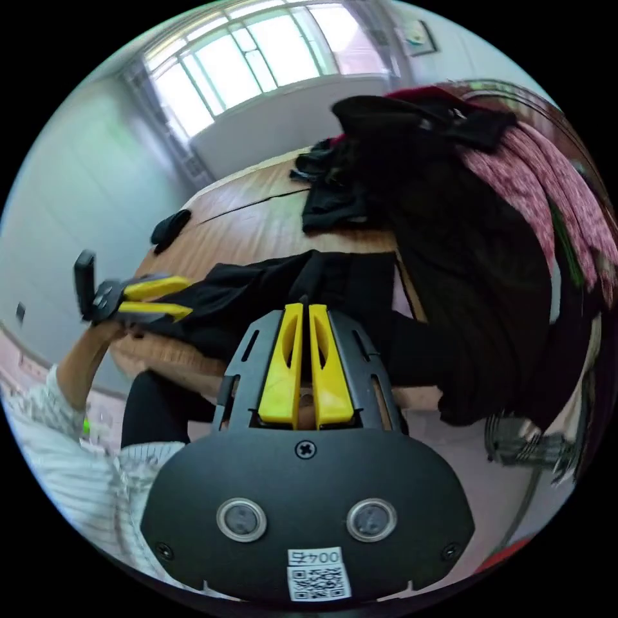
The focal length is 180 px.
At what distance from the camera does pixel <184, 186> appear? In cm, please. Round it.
roughly 187cm
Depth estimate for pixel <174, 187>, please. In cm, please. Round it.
roughly 172cm
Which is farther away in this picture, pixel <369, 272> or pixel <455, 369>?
pixel <369, 272>
